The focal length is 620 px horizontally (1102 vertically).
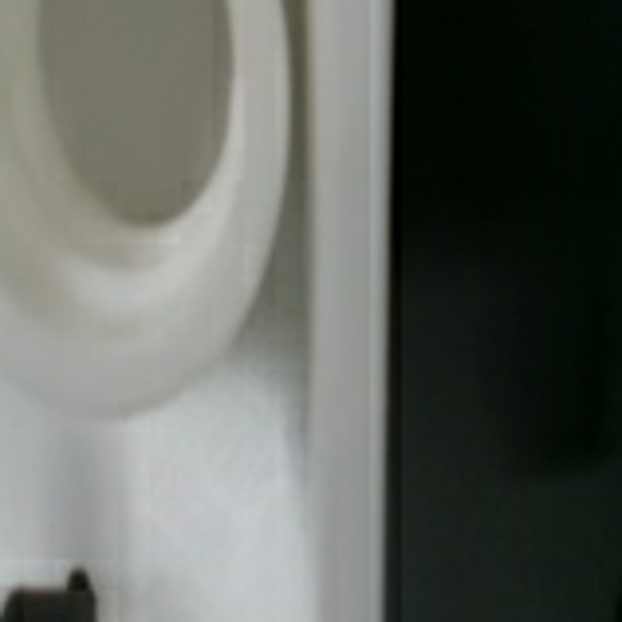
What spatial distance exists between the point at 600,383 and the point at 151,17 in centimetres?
7.1

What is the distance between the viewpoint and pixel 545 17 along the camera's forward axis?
0.082 metres

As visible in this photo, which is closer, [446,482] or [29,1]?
[29,1]

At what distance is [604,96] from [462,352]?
0.090 ft

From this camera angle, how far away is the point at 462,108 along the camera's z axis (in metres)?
0.084

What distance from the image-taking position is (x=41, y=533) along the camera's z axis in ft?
0.289

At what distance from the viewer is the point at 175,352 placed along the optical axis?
58 mm

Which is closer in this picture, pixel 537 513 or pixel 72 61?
pixel 72 61

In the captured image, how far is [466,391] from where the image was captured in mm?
93

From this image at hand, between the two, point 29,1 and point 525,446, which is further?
point 525,446

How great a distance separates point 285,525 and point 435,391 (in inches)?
0.97

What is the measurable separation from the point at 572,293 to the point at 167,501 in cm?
6.1

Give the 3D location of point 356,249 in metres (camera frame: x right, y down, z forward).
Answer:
(0.004, -0.003, 0.054)

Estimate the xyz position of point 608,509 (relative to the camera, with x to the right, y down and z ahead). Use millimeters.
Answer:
(47, 18, 99)

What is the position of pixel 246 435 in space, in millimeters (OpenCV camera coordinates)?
(-9, 10, 88)

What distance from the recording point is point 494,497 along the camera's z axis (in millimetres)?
97

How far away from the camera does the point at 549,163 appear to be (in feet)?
0.282

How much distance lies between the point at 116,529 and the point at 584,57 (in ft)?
0.244

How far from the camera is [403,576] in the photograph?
0.321 feet

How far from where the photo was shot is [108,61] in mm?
76

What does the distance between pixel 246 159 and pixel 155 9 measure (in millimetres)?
28
